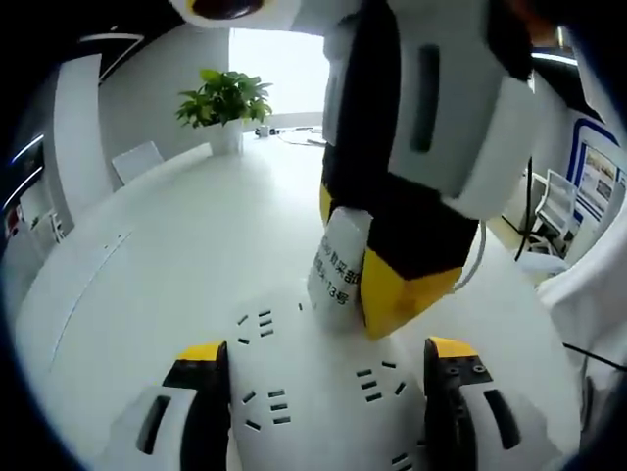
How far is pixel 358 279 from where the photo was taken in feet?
0.237

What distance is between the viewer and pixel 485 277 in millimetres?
159

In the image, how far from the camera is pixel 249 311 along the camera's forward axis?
0.349 ft

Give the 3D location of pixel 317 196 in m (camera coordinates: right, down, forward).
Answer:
(-0.007, -0.073, 0.295)

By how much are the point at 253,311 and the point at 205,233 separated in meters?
0.170

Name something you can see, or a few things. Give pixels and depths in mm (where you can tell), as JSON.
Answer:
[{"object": "chair", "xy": [133, 162]}, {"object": "white power strip", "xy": [313, 383], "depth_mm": 74}, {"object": "white desk", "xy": [167, 235], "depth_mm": 225}, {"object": "potted plant", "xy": [223, 97], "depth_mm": 501}, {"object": "white charger", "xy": [336, 263], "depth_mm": 78}]

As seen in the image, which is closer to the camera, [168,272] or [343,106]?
[343,106]

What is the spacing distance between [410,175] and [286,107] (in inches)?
89.84

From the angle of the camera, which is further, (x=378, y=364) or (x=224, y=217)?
(x=224, y=217)

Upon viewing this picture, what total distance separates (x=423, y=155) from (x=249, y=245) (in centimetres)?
19.3

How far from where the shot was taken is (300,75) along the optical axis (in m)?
1.552

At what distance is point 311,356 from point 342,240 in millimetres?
53

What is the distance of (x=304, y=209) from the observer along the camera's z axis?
264 mm

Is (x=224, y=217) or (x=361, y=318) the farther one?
(x=224, y=217)

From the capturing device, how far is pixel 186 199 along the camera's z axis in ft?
1.050

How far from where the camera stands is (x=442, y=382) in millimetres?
61

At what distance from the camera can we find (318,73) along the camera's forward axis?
1.542 metres

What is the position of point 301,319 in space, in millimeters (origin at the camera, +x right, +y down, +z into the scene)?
(-10, 35, 97)
